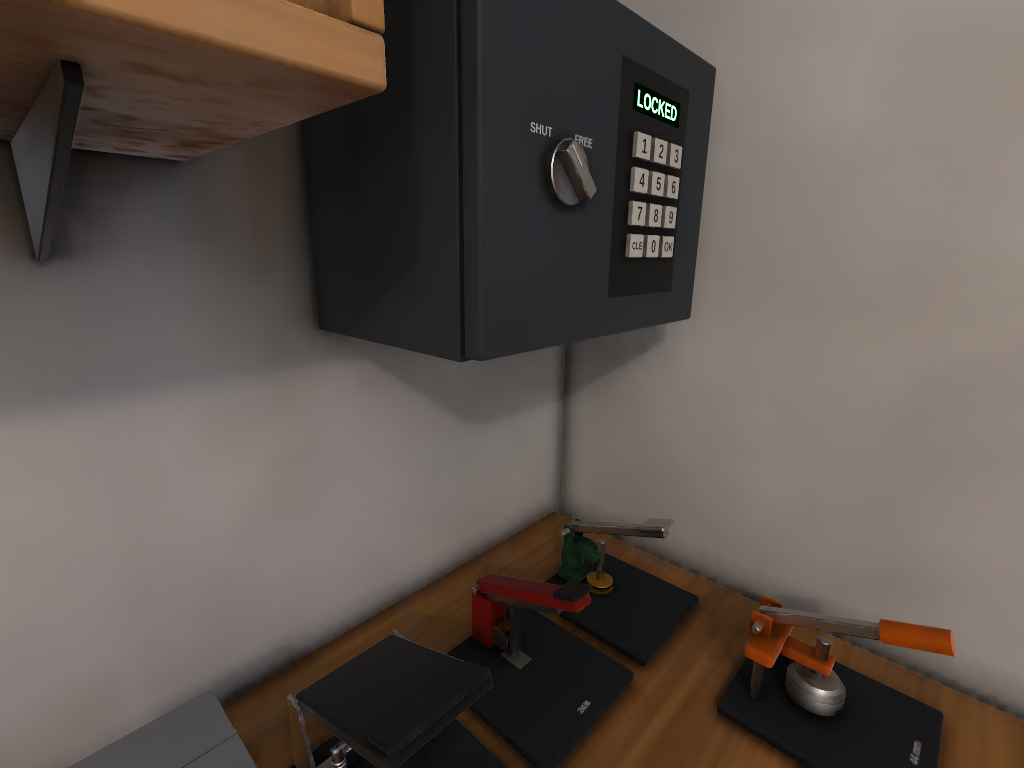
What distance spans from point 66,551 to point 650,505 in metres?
0.693

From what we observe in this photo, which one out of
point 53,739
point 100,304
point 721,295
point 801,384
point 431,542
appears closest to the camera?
point 100,304

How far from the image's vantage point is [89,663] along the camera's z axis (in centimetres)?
42.7

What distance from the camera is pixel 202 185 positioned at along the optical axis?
42.3cm

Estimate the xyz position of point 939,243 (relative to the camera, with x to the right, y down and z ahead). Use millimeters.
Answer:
(427, -140, 502)

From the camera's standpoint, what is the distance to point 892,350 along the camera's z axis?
0.544 metres

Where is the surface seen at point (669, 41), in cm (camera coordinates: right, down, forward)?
(14.6, -31.8, 46.6)

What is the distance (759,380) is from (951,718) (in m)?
0.390

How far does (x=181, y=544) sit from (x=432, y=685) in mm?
270

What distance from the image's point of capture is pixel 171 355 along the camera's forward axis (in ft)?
1.409

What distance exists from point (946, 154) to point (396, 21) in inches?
20.51

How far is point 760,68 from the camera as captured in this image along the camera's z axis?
0.580m

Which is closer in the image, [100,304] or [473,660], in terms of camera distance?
[100,304]

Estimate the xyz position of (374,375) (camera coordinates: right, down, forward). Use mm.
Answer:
(-159, -10, 581)

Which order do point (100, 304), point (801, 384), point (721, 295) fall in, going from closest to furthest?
point (100, 304)
point (801, 384)
point (721, 295)

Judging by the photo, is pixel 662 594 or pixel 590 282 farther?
pixel 662 594

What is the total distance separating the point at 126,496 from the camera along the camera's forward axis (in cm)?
42.4

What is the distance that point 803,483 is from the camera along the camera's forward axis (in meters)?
0.629

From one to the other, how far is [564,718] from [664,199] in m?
0.525

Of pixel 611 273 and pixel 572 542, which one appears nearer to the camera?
pixel 611 273

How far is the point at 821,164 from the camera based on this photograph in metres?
0.557

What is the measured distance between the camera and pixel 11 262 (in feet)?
1.146

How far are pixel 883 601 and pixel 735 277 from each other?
424 millimetres
